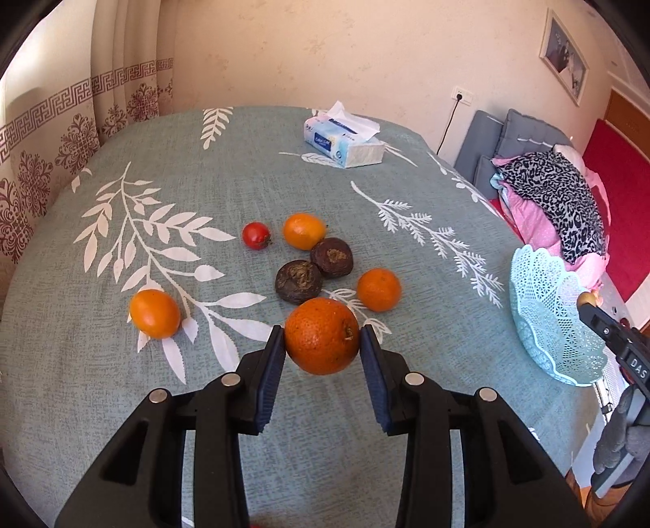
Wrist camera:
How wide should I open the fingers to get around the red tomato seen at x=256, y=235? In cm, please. 2.7 cm
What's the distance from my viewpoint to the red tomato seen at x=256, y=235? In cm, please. 23.4 cm
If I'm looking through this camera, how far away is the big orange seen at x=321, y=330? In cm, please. 11.1 cm
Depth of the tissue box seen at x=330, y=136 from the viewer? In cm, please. 37.2 cm
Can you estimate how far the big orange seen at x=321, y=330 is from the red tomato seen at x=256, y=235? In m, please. 0.150 m
